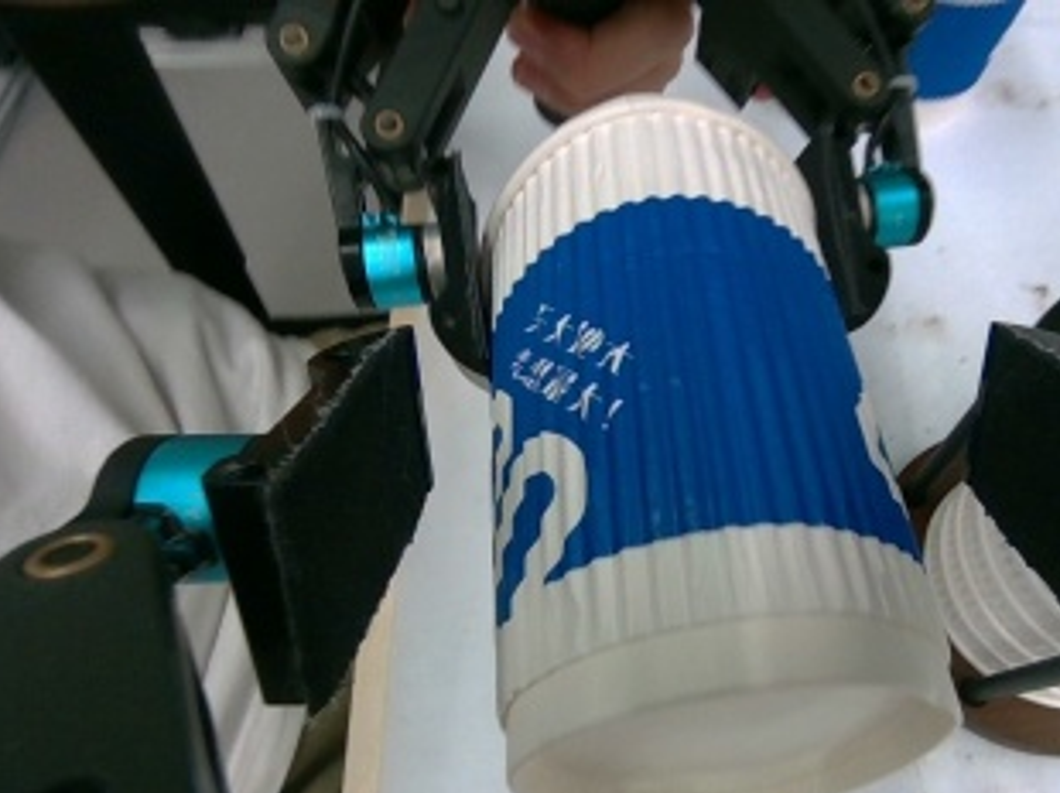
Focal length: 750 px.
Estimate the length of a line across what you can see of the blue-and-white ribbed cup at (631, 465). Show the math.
Real size: about 5.1 cm
Edge pixels: (495, 487), (874, 427)
Apparent size = sqrt((874 - 495)^2 + (487 - 427)^2) = 384 px
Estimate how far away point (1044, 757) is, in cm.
22.7
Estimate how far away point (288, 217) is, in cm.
114.0
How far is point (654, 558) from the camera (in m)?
0.080
